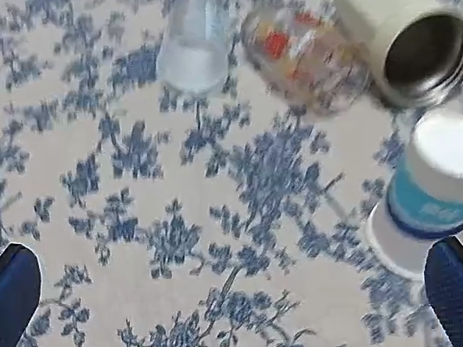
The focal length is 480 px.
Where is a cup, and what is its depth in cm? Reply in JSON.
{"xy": [193, 60], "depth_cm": 38.9}
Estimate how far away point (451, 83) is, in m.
0.384
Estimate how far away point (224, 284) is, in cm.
26.8
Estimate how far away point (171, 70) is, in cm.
40.2
